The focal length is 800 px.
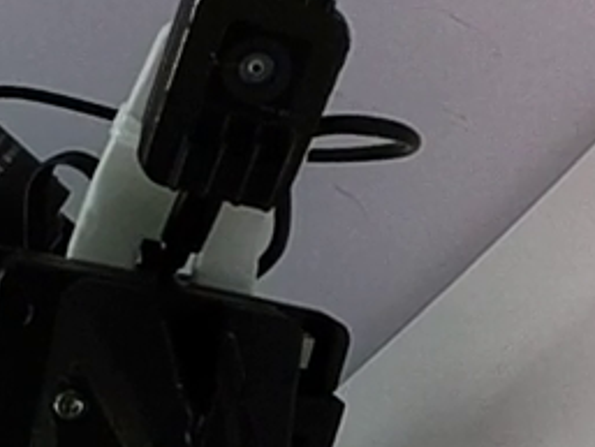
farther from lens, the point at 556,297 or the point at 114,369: The point at 556,297.
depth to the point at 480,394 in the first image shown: 53.2 cm.
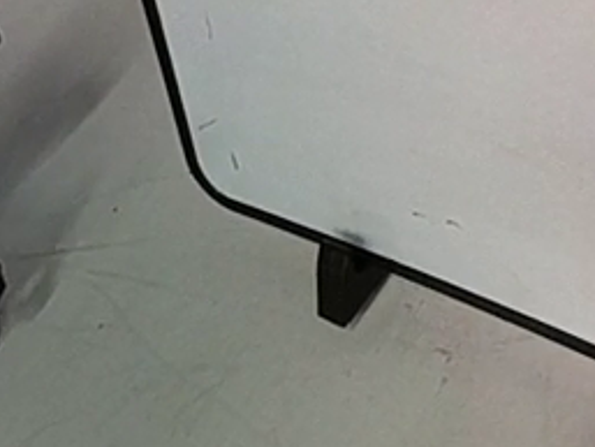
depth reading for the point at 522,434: 25.9 cm.
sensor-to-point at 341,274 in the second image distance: 28.8 cm.
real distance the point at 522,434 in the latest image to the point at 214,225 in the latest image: 16.2 cm.
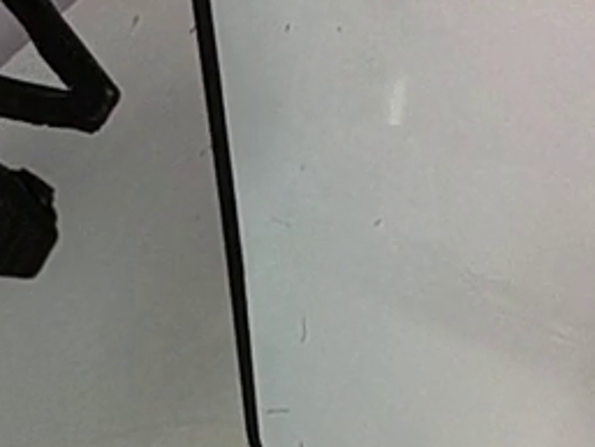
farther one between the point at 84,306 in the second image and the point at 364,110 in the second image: The point at 84,306 in the second image.
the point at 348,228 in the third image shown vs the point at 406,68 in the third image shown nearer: The point at 406,68 in the third image shown.
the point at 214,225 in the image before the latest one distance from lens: 35.2 cm.
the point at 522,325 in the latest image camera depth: 19.4 cm.
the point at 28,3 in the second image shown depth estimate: 51.8 cm.
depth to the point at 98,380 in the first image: 15.0 cm.
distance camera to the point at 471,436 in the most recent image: 22.3 cm.
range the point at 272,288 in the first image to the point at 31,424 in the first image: 45.7 cm.
